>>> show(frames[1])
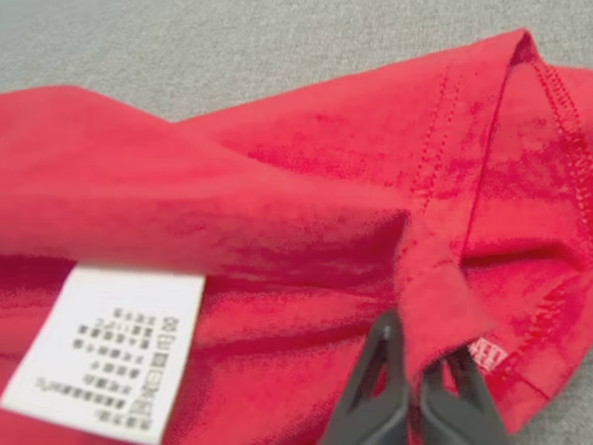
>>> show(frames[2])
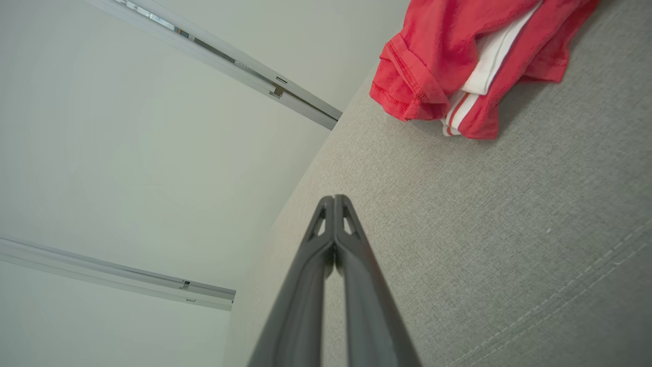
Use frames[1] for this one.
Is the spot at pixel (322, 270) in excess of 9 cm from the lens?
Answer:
Yes.
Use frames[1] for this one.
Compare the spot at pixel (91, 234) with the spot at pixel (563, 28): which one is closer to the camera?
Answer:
The spot at pixel (91, 234) is nearer the lens.
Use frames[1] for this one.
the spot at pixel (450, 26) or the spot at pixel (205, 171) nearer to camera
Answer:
The nearer one is the spot at pixel (205, 171).
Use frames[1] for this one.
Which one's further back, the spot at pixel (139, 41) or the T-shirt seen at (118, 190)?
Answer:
The spot at pixel (139, 41) sits farther back.
